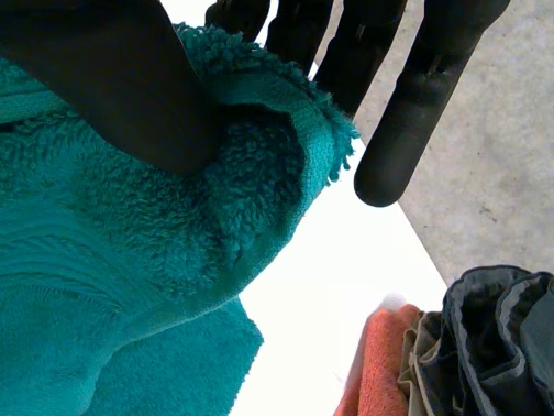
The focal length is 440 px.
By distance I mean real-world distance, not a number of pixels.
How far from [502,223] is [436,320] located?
0.281 meters

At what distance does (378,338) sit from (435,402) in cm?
9.3

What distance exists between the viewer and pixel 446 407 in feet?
1.053

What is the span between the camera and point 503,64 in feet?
1.961

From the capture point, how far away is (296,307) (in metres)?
0.375

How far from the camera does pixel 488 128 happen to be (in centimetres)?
62.6

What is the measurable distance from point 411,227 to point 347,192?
0.633 ft

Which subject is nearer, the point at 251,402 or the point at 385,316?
the point at 251,402

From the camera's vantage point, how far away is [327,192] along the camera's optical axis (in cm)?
52.0

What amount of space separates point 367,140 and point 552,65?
26.0cm

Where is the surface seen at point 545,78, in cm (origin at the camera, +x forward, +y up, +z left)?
(58.1, 17.0, -35.2)

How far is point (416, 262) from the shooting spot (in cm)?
65.1

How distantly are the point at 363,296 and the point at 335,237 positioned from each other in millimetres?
69

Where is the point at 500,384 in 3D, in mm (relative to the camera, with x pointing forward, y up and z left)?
(274, -107, -135)

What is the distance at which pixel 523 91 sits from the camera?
1.954 ft

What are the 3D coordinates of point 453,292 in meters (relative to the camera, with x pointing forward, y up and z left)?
(0.369, -0.069, -0.145)

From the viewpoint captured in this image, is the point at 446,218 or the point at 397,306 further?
the point at 446,218

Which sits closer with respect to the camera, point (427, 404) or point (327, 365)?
point (427, 404)

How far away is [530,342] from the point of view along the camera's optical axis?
29.8cm

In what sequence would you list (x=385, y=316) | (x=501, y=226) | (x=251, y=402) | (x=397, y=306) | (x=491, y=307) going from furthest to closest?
(x=501, y=226) → (x=397, y=306) → (x=385, y=316) → (x=491, y=307) → (x=251, y=402)

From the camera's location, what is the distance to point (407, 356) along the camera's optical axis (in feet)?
1.296

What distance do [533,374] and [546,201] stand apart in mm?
427

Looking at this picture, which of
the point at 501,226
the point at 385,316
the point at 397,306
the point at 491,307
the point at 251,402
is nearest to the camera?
the point at 251,402
